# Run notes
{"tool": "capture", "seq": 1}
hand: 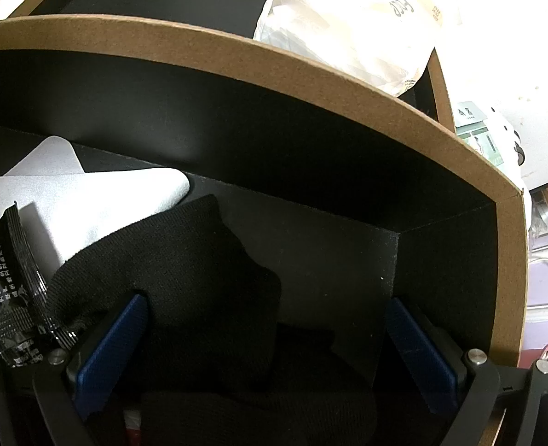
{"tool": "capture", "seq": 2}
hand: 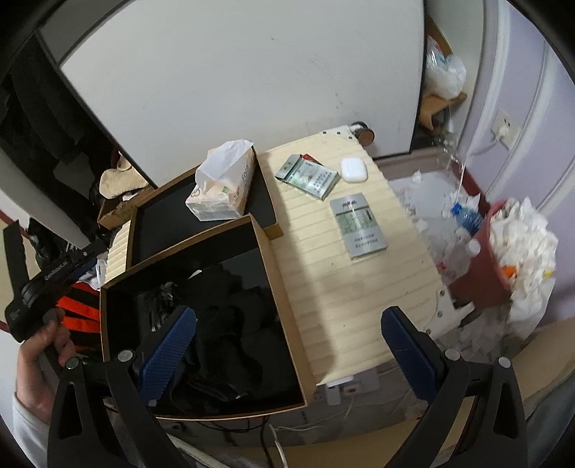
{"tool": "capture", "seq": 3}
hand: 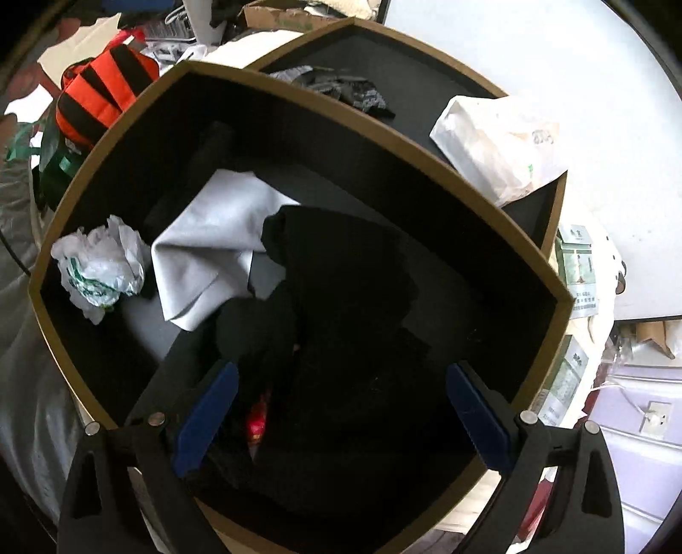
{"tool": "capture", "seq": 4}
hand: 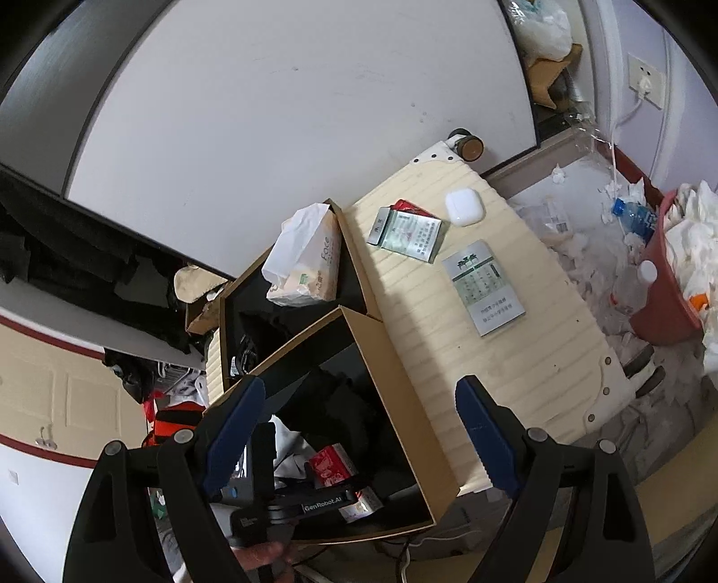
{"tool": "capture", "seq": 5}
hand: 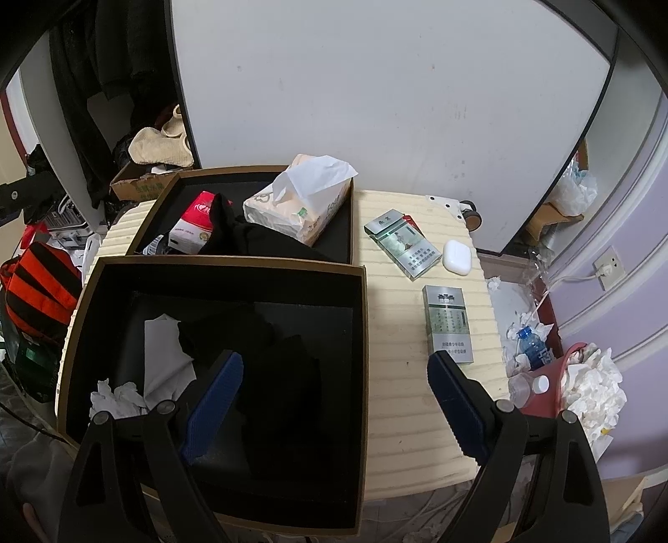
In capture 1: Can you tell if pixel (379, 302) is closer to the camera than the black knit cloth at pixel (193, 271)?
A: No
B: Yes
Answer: A: No
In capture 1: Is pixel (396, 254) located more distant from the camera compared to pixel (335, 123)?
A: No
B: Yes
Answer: B: Yes
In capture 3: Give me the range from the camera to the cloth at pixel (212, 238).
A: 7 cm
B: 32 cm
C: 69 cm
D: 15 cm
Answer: D: 15 cm
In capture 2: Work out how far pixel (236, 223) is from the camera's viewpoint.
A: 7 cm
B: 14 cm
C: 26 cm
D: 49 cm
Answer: C: 26 cm
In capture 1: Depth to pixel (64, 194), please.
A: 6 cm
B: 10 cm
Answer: B: 10 cm
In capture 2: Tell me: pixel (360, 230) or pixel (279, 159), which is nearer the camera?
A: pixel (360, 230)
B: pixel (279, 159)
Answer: A: pixel (360, 230)
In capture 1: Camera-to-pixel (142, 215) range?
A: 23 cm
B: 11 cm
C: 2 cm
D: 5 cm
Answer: B: 11 cm
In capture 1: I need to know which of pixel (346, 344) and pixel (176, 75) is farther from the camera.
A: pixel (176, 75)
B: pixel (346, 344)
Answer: B: pixel (346, 344)
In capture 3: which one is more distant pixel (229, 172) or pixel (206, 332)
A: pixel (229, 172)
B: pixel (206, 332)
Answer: A: pixel (229, 172)
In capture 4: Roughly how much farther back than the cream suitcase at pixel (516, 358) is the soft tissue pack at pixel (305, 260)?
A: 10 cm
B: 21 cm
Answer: A: 10 cm
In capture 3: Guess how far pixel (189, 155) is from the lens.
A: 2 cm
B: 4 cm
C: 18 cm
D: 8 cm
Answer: C: 18 cm
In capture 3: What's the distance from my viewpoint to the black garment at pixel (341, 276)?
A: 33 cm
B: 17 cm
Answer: B: 17 cm
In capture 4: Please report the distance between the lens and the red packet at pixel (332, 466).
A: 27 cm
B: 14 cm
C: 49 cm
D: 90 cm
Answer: A: 27 cm
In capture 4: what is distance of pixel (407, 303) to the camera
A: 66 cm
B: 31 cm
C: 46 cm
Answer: B: 31 cm
